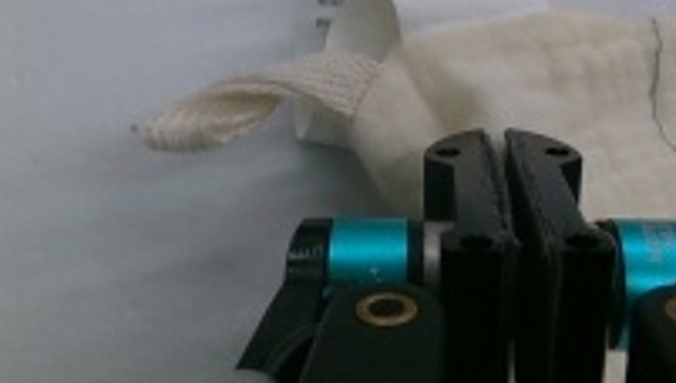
**Question:** Is the spot at column 243, row 78 at less than 8 inches from the camera?
**Answer:** yes

**Question:** So how far away from us is the spot at column 169, row 142 in this picture?
**Answer:** 4.6 inches

**Question:** How far would I have to move to get from the spot at column 55, row 263 to the spot at column 475, row 183 in a straight line?
**Answer:** 2.3 inches

**Question:** How far is the spot at column 307, row 287 from me, looking through this camera?
**Answer:** 3.2 inches

**Question:** Compute the depth of the spot at column 55, row 263 in camera coordinates.
**Answer:** 4.1 inches

**Question:** Estimate the camera's range to the spot at column 82, row 146.
**Answer:** 4.5 inches

